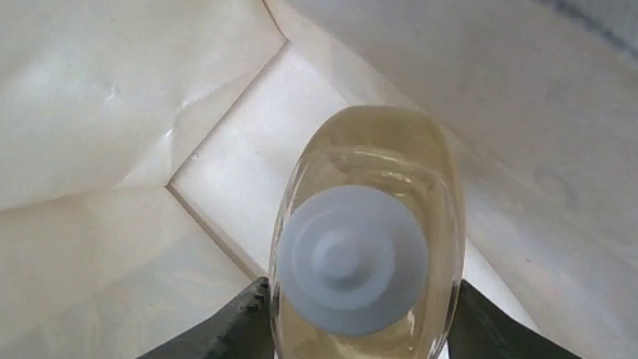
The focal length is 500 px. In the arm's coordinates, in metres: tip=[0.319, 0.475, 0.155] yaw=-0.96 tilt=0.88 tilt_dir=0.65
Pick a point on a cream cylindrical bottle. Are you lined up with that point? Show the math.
Cream cylindrical bottle: at (370, 232)
Where the gripper would land if lowered straight down: (363, 289)
Error right in the image ≈ 0.003 m
Error up in the image ≈ 0.017 m
Image right, in the arm's axes = (cos(yaw), sin(yaw)) = (cos(-0.96), sin(-0.96)) = (0.574, -0.819)
Image up, in the arm's axes = (-sin(yaw), cos(yaw)) = (0.819, 0.574)
Move = error right × image right + error up × image up = 0.003 × (0.574, -0.819) + 0.017 × (0.819, 0.574) = (0.016, 0.007) m
New position = tip + move = (0.319, 0.475) + (0.016, 0.007) = (0.335, 0.482) m
Distance to move = √(0.016² + 0.007²) = 0.017 m
Lined up (within 0.02 m)? 0.017 < 0.02, so yes
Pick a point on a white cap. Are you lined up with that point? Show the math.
White cap: at (354, 253)
Where the gripper would land if lowered straight down: (363, 289)
Error right in the image ≈ 0.000 m
Error up in the image ≈ 0.012 m
Image right, in the arm's axes = (cos(yaw), sin(yaw)) = (cos(-0.96), sin(-0.96)) = (0.574, -0.819)
Image up, in the arm's axes = (-sin(yaw), cos(yaw)) = (0.819, 0.574)
Move = error right × image right + error up × image up = 0.000 × (0.574, -0.819) + 0.012 × (0.819, 0.574) = (0.010, 0.007) m
New position = tip + move = (0.319, 0.475) + (0.010, 0.007) = (0.329, 0.482) m
Distance to move = √(0.010² + 0.007²) = 0.012 m
Lined up (within 0.02 m)? 0.012 < 0.02, so yes
